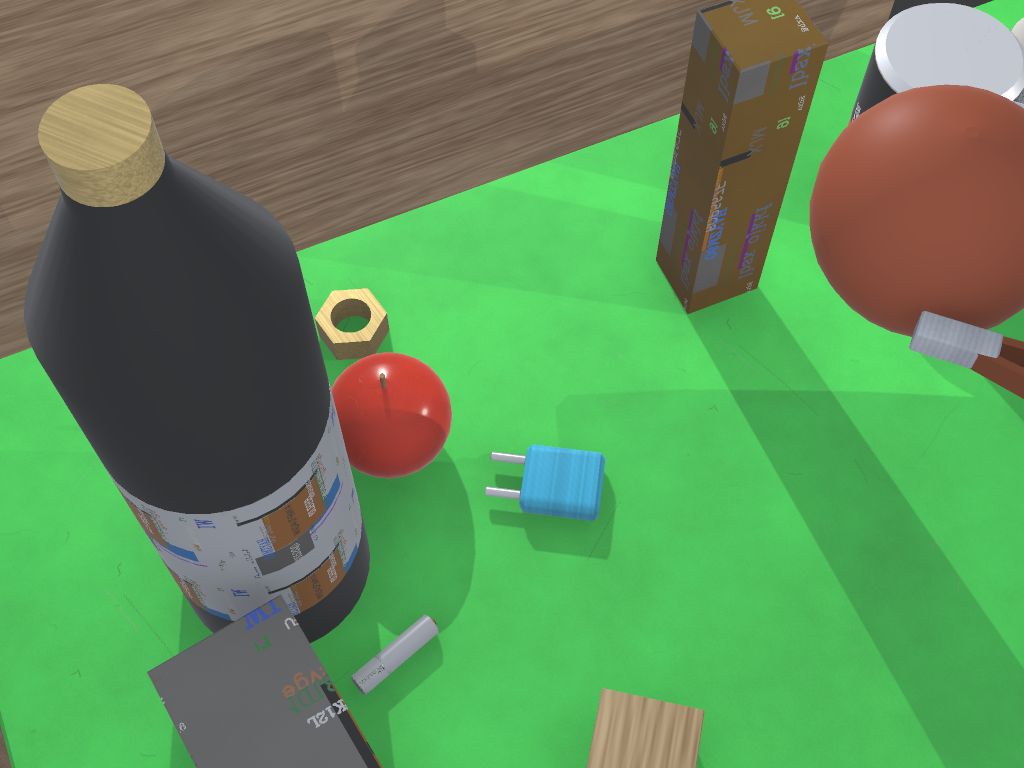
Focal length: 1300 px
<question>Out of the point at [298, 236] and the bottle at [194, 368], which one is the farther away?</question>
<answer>My answer is the point at [298, 236].</answer>
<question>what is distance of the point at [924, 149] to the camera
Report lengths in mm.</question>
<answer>Roughly 316mm from the viewpoint.</answer>
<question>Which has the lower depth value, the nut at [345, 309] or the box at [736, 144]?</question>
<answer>The box is in front.</answer>
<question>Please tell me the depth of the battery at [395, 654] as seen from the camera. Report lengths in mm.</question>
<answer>Around 585mm.</answer>
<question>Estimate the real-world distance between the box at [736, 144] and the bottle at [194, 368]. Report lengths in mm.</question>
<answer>Somewhere around 284mm.</answer>
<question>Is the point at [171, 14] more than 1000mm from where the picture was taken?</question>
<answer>no</answer>
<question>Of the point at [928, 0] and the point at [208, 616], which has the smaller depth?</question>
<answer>Closer: the point at [208, 616]</answer>
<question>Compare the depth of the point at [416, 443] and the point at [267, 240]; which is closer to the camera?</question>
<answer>the point at [267, 240]</answer>
